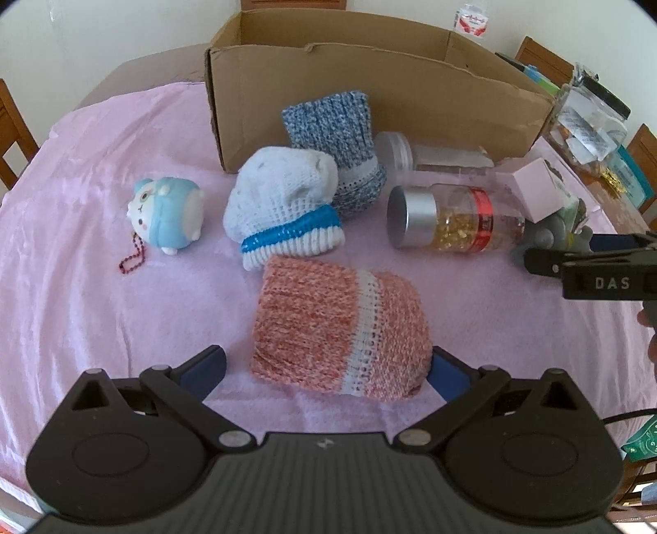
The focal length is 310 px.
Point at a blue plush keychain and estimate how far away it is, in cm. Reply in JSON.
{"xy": [166, 216], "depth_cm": 15.3}
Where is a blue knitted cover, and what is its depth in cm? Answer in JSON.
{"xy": [335, 144], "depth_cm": 16.3}
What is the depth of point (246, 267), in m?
0.164
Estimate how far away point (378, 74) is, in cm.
16.3
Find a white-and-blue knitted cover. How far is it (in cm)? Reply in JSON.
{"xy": [283, 206], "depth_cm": 14.5}
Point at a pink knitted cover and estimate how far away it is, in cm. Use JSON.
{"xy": [341, 329], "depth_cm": 12.8}
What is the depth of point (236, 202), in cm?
16.0
